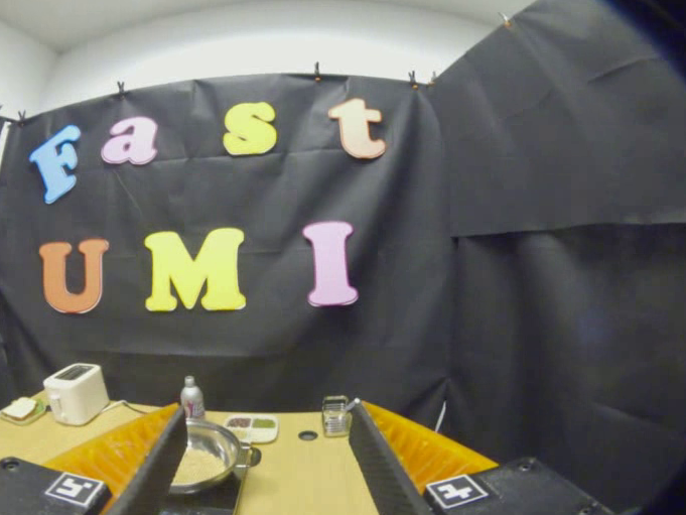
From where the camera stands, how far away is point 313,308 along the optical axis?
3.501 ft

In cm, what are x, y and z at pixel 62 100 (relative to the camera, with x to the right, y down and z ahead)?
(-132.3, -99.7, 99.0)

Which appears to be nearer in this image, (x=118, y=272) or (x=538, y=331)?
(x=538, y=331)

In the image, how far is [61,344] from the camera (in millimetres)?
838

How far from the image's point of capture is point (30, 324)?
0.798m

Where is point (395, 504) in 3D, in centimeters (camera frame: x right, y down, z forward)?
(2.3, 8.5, 7.3)

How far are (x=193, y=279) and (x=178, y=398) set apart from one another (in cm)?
49.3

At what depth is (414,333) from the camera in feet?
3.604

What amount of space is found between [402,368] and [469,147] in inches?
36.07

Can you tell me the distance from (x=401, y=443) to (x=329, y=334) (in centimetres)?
98.7

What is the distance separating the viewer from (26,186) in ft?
2.822

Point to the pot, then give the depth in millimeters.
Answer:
(207, 460), 533 millimeters

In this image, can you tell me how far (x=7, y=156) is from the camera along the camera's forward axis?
825 mm

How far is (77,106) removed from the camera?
0.966m

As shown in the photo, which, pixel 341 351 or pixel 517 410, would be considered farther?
pixel 341 351

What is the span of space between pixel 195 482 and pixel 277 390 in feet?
1.989

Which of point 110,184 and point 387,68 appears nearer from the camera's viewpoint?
point 110,184

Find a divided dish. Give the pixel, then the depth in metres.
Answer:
[251,427], 0.765 metres

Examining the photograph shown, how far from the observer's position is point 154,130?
106.0 centimetres
